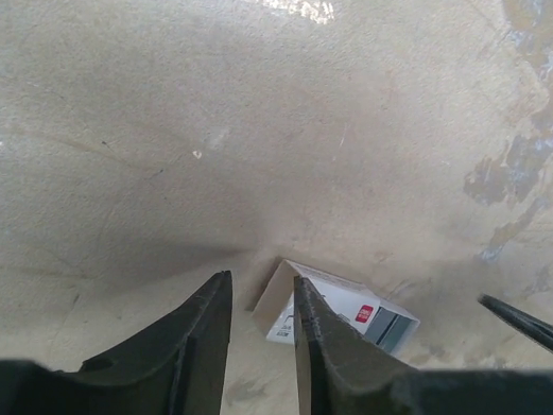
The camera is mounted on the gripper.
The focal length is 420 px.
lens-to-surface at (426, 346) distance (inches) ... 9.9
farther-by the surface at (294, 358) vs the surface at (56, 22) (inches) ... 3.6
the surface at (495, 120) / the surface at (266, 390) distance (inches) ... 6.8
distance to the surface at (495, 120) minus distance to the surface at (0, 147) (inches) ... 3.2
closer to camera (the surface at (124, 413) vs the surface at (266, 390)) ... surface at (124, 413)
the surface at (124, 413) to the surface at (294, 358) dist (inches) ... 6.6
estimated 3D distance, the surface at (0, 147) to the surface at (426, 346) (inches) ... 9.4
